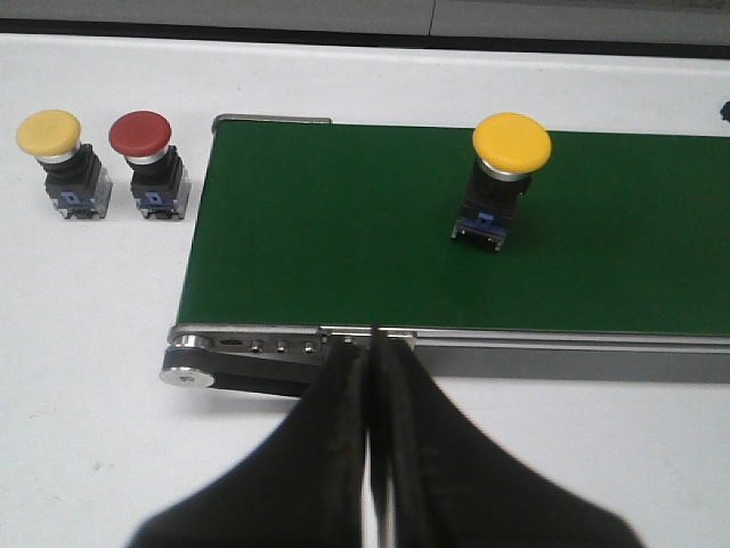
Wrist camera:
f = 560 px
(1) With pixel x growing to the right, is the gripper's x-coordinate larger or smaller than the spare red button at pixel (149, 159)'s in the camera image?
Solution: larger
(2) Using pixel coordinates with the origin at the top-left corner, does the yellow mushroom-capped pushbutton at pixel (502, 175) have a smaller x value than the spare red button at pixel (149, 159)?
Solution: no
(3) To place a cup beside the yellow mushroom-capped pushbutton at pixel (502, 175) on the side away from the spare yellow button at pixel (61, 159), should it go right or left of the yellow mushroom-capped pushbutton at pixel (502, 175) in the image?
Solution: right
